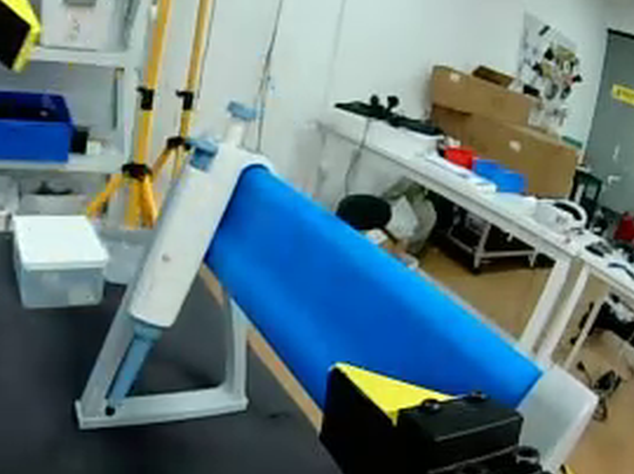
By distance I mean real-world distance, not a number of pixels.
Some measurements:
Q1. How far from pixel (574, 130) is pixel (294, 301)? Reply in plain English.
A1. Around 218.3 inches.

Q2. Is it the case that pixel (574, 130) lies farther from the camera than pixel (550, 430)? Answer yes or no.
A2. Yes

Q3. Quick one: depth of pixel (207, 425)? Reply in plain English.
A3. The depth is 17.3 inches.

